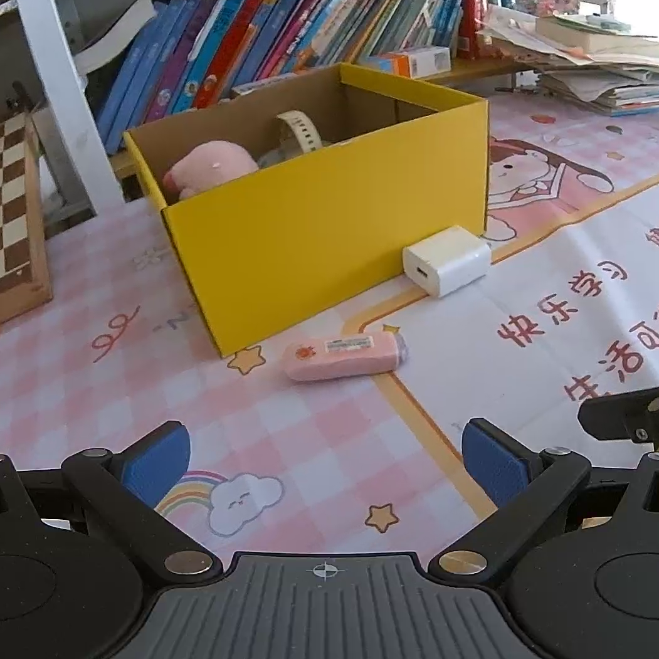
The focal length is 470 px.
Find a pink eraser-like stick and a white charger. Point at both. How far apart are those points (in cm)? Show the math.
Pink eraser-like stick: at (345, 358), depth ~ 27.4 cm
White charger: at (446, 259), depth ~ 31.6 cm
Gap across the image ~ 9.5 cm
Depth gap = 31.6 - 27.4 = 4.2 cm
Distance = sqrt(gap across the image**2 + depth gap**2) = sqrt(9.5**2 + 4.2**2) = 10.4 cm
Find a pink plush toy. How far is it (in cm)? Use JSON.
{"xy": [207, 172], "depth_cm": 38.3}
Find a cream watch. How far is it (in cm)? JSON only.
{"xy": [298, 131], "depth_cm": 40.8}
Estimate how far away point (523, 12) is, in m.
0.67
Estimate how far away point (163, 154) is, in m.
0.41
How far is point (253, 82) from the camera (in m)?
0.60
